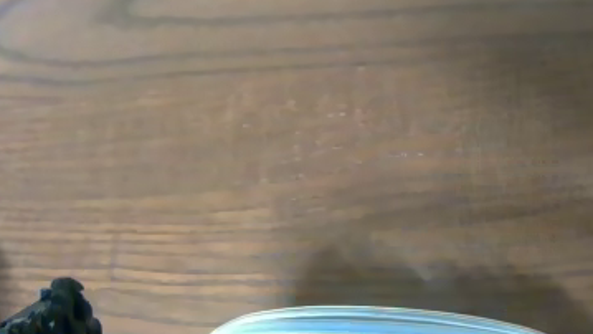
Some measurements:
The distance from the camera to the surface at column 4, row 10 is 37.7 cm.
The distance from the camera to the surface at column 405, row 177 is 25.3 cm.
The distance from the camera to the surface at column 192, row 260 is 28.7 cm.
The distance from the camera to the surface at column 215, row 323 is 27.6 cm.
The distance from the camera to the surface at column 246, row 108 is 29.2 cm.
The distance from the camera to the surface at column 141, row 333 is 29.1 cm.
